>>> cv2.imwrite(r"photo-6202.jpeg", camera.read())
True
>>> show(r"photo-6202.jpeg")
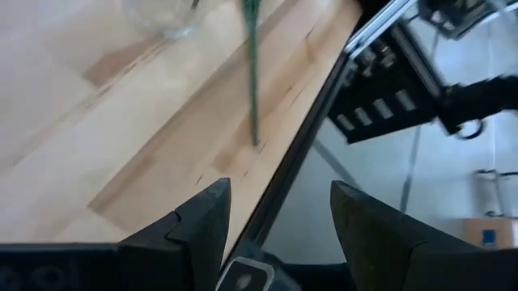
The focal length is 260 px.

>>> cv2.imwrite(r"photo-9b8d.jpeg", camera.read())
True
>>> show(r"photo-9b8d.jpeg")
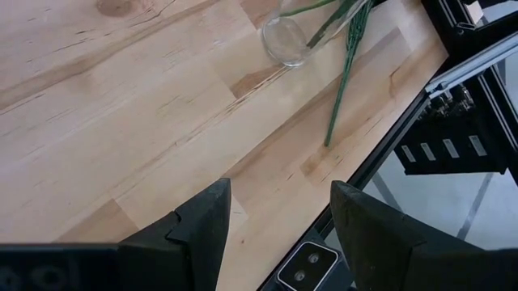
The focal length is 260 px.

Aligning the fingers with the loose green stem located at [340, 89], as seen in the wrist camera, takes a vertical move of 1.6 centimetres up.
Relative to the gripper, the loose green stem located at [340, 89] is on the right.
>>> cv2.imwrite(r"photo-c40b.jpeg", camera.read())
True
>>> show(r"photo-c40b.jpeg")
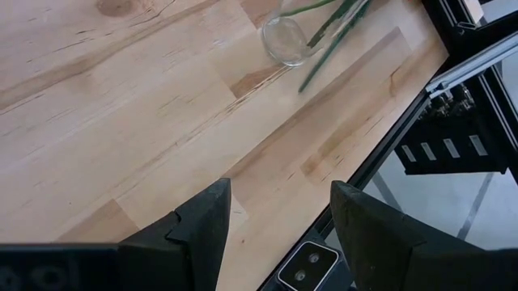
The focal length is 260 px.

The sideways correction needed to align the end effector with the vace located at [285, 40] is 1.4 centimetres right.
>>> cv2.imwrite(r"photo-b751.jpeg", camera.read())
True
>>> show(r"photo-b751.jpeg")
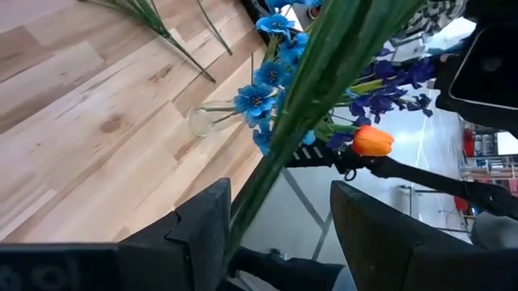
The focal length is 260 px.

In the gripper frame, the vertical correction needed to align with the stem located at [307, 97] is 4.1 centimetres up.
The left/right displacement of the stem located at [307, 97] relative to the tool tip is 0.5 centimetres right.
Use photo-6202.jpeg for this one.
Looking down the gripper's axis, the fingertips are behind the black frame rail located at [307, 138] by 15.7 centimetres.
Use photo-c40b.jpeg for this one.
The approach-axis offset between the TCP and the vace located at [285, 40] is 19.4 centimetres.
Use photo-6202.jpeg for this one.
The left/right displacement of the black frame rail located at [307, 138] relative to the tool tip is 3.7 centimetres right.
